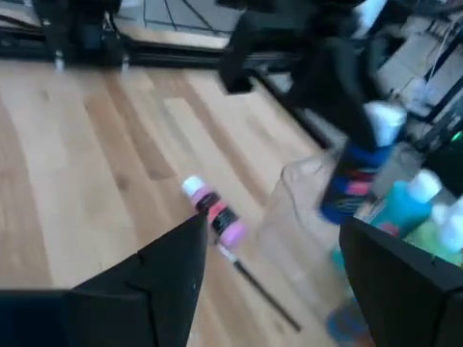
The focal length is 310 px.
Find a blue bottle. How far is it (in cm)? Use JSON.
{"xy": [404, 212], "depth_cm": 33.4}
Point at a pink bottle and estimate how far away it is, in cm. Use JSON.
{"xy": [224, 222], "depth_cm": 37.1}
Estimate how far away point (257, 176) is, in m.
0.50
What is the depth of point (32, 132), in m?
0.40
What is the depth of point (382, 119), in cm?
21.5
